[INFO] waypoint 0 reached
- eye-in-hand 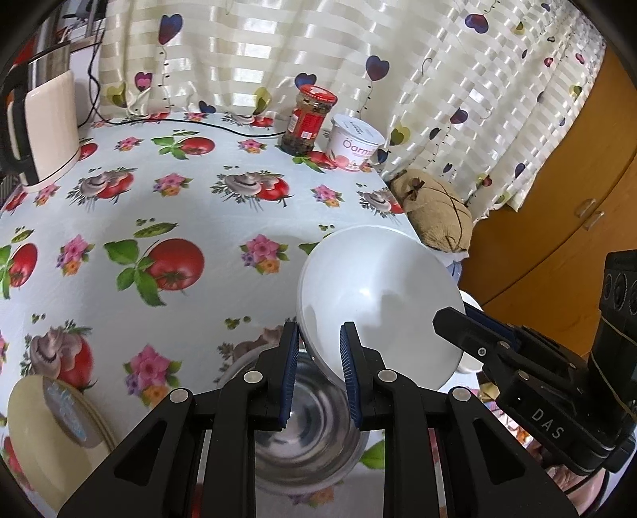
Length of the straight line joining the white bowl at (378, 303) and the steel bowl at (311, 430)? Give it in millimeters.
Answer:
135mm
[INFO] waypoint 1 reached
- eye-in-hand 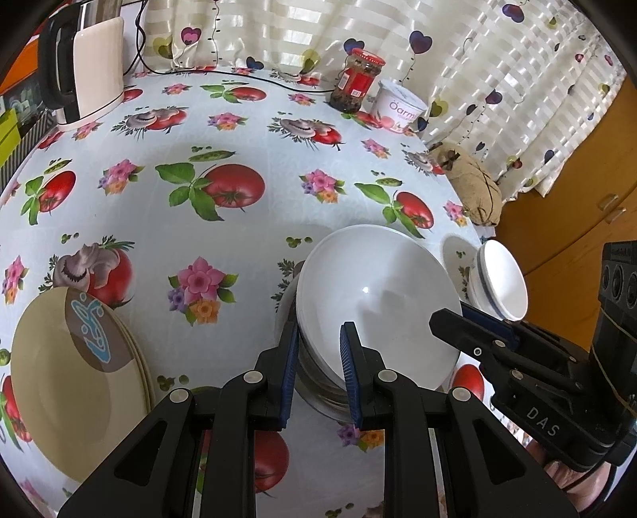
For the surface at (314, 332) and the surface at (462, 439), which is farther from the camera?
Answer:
the surface at (314, 332)
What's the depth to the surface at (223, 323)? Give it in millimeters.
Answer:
176mm
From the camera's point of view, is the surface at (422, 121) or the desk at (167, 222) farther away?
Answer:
the surface at (422, 121)
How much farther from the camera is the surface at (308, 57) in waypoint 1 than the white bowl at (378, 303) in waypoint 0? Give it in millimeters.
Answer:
219mm
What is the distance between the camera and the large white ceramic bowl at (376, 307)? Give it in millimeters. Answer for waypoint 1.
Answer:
170mm
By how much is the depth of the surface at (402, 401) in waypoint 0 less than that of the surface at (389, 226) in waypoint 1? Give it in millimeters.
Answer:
223mm
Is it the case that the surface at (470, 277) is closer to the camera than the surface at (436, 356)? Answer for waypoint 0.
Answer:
no
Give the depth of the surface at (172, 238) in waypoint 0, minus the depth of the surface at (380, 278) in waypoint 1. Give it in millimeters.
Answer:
75mm
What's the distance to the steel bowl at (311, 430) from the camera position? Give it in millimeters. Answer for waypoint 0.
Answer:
190mm
